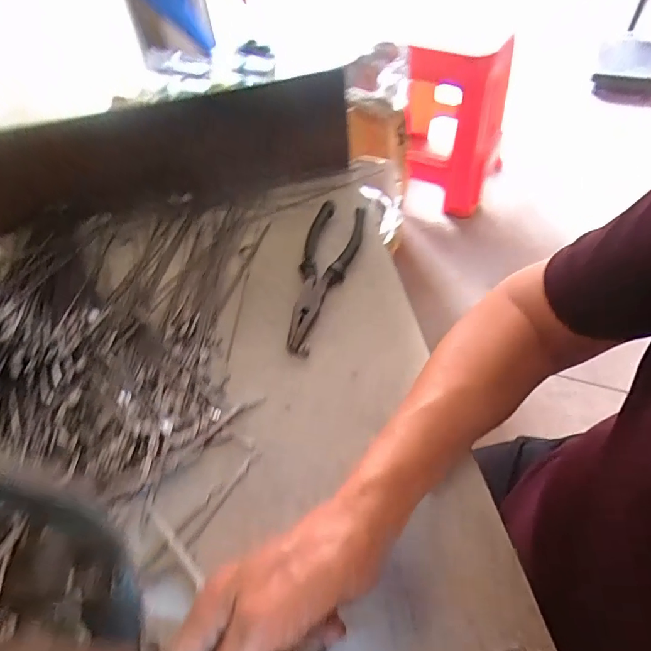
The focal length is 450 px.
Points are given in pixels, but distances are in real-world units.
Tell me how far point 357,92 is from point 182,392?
2.911 feet

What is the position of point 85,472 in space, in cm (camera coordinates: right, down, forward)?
(-18.1, 11.1, 34.3)

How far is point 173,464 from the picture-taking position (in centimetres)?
34.4

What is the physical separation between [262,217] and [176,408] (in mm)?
245

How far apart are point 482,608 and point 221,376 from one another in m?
0.253

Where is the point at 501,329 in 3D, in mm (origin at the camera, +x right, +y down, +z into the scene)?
(120, 3, 309)

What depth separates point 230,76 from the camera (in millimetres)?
2417

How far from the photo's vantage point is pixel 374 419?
362mm

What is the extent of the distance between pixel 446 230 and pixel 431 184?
0.174 m

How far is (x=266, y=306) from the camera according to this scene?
44.2cm

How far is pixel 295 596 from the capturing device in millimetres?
207

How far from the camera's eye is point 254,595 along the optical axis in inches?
8.20

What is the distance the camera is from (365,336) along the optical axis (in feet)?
1.318

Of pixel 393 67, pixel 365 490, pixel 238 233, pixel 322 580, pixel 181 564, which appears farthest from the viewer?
pixel 393 67

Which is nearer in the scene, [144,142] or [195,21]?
[144,142]

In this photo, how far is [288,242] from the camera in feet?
1.612

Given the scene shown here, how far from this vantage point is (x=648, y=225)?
251 millimetres

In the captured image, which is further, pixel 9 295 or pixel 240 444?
pixel 9 295

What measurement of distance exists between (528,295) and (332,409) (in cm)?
17.0

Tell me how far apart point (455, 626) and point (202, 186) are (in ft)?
2.143

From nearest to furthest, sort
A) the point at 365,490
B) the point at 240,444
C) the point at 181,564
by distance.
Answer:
the point at 365,490, the point at 181,564, the point at 240,444

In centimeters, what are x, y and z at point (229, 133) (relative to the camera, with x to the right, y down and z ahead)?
(-13.9, -27.6, 65.3)

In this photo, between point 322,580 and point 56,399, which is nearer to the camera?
point 322,580
